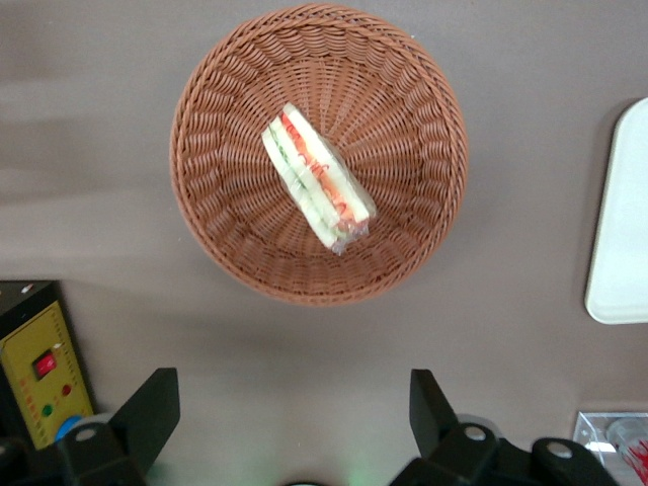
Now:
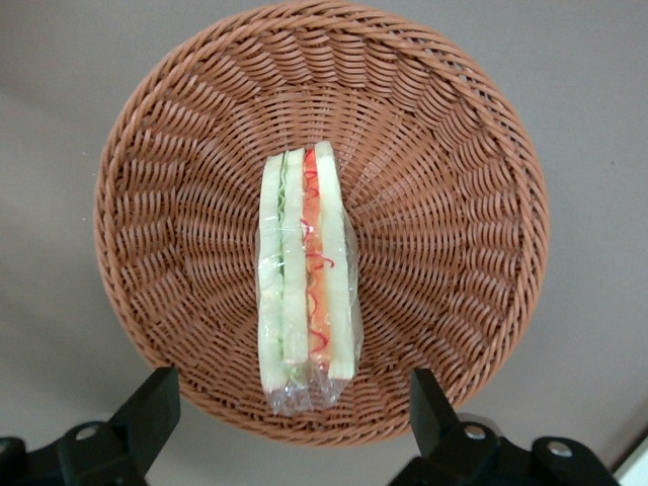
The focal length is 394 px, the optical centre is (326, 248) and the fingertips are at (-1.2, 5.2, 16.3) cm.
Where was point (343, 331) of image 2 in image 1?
[351, 196]
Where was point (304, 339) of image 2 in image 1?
[333, 211]
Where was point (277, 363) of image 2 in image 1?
[326, 230]
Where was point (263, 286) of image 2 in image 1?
[298, 199]
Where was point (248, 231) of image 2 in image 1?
[276, 185]
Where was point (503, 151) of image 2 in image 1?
[422, 76]
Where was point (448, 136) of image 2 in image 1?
[388, 75]
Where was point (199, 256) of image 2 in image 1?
[257, 219]
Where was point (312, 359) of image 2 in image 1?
[343, 218]
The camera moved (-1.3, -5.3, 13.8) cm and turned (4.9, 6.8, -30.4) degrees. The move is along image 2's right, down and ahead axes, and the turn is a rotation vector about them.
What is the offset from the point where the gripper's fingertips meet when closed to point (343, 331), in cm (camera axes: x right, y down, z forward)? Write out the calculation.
Same point in image 1: (351, 196)
Lens distortion: small
Without the rotation = (351, 196) rotated by (-4.9, -6.8, 30.4) degrees = (320, 236)
Disparity in y = 236 - 331 = -95 px
Pixels from centre = 236 - 248 = -12 px
Depth = (focal length * move down - pixels from centre * move ahead) / disparity = (394 * (-5.3) - (-12) * 13.8) / (-95) = (-2088.2 - (-165.6)) / (-95) = -1922.6 / (-95) = 20.2 cm
Right of the camera = (x - centre x) * depth / focal length = (343 - 326) * 20.2 / 394 = 0.9 cm
Down from the camera = (y - centre y) * depth / focal length = (331 - 248) * 20.2 / 394 = 4.3 cm
From the fingertips = (right, down, depth) - fingertips = (0.9, 4.3, 20.2) - (-1.2, 5.2, 16.3) = (2.1, -0.9, 3.9) cm
Would closing now pinch that exact spot? no
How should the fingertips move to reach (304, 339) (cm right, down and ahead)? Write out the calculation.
Same point in image 1: (333, 211)
Lens distortion: small
Without the rotation = (333, 211) rotated by (-4.9, -6.8, 30.4) degrees = (297, 240)
Disparity in y = 240 - 339 = -99 px
Pixels from centre = 240 - 248 = -8 px
Depth = (focal length * move down - pixels from centre * move ahead) / disparity = (394 * (-5.3) - (-8) * 13.8) / (-99) = (-2088.2 - (-110.4)) / (-99) = -1977.8 / (-99) = 20.0 cm
Right of the camera = (x - centre x) * depth / focal length = (304 - 326) * 20.0 / 394 = -1.1 cm
Down from the camera = (y - centre y) * depth / focal length = (339 - 248) * 20.0 / 394 = 4.6 cm
From the fingertips = (right, down, depth) - fingertips = (-1.1, 4.6, 20.0) - (-1.2, 5.2, 16.3) = (0.1, -0.6, 3.7) cm
Would closing now pinch that exact spot? no
